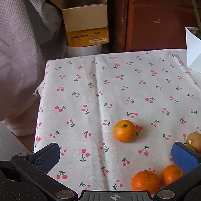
Q1. how far is the orange at (124, 130) from the brown fruit at (195, 140) in real life
A) 4.8 centimeters
B) 10.1 centimeters
A1. B

Q2. What does the orange at (124, 130) measure across?
A) 1.7 centimeters
B) 3.2 centimeters
C) 5.9 centimeters
D) 11.0 centimeters
A2. B

